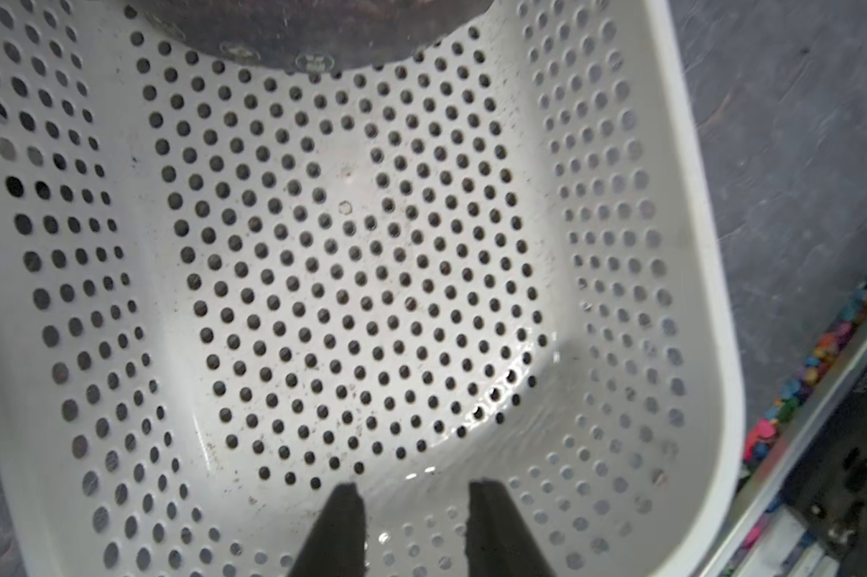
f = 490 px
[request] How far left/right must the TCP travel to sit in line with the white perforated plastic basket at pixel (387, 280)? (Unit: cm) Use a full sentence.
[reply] The sideways correction needed to align the end effector with the white perforated plastic basket at pixel (387, 280) is 1.1 cm to the left.
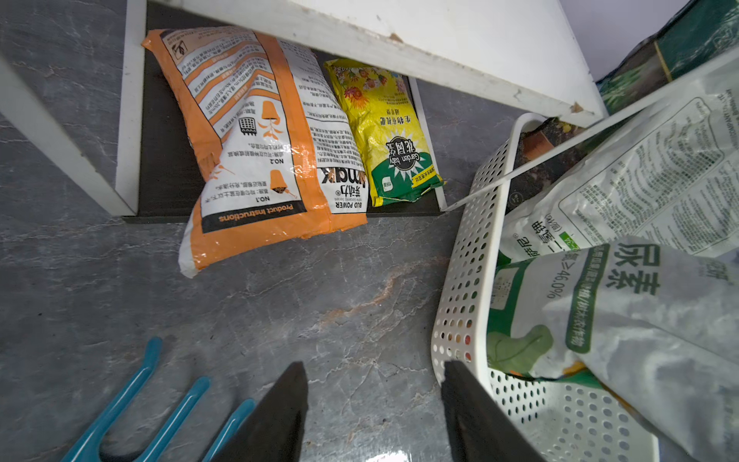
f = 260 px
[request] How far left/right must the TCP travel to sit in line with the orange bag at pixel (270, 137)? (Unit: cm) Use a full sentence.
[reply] The sideways correction needed to align the end effector with the orange bag at pixel (270, 137) is 6.5 cm to the left.
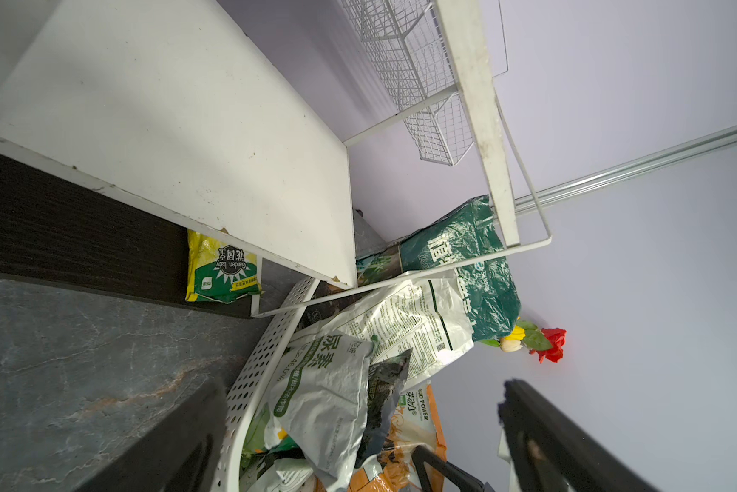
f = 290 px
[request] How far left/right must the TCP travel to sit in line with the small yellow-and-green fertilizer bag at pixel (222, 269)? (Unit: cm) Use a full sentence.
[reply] The sideways correction needed to align the end effector with the small yellow-and-green fertilizer bag at pixel (222, 269) is 16.7 cm to the left.
